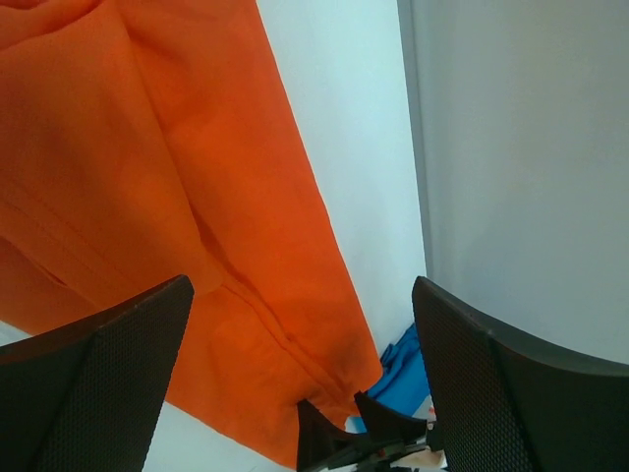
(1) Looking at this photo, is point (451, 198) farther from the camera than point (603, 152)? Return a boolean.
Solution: True
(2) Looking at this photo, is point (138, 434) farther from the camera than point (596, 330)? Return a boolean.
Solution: False
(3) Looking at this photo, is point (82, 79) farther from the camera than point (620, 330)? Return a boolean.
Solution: False
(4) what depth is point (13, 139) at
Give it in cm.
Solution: 16.0 cm.
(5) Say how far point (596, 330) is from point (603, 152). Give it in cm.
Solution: 27.3 cm.
